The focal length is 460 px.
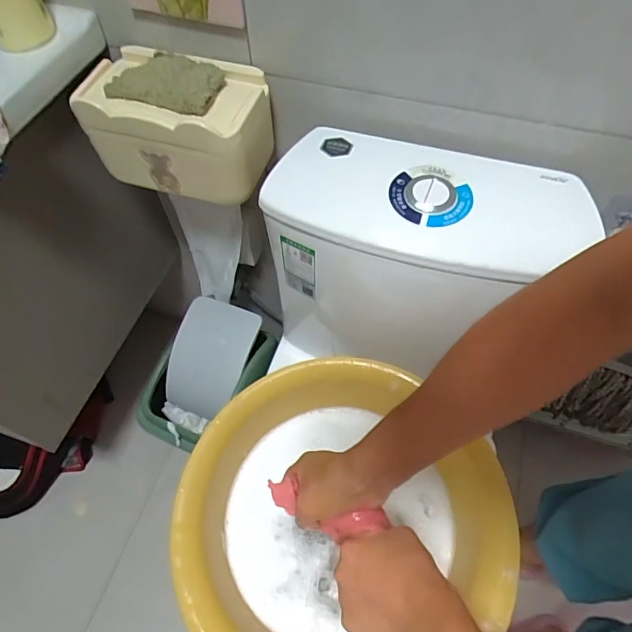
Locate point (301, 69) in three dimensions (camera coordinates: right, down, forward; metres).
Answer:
(-0.018, -0.296, 0.546)

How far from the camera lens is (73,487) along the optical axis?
40.24 inches

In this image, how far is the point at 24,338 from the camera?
0.821 m

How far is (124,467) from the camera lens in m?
1.068

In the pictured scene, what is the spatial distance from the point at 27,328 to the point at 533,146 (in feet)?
2.805

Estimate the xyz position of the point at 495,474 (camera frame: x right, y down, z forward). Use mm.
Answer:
(203, 178, 514)

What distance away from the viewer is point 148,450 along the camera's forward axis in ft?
3.605

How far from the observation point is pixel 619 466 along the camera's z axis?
94.4 centimetres

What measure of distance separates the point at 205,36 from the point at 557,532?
2.669 ft

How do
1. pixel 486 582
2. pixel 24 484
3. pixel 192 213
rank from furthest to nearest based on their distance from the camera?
1. pixel 24 484
2. pixel 192 213
3. pixel 486 582

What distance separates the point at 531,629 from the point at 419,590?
783 mm

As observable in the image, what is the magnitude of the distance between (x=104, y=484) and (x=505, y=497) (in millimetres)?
897

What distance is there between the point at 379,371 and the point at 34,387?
1.849ft

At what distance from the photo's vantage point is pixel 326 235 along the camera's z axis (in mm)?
497

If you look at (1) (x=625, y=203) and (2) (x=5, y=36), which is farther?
(1) (x=625, y=203)

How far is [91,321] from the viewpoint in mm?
868

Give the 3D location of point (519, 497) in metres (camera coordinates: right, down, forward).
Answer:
(0.432, 0.385, 0.964)

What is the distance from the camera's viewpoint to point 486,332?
313 millimetres

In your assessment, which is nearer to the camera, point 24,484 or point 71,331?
point 71,331

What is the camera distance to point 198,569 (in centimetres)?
48.6

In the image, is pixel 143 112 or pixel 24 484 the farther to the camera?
pixel 24 484

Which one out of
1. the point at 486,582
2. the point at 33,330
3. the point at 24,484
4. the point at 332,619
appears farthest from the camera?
the point at 24,484

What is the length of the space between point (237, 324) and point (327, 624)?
1.597 ft
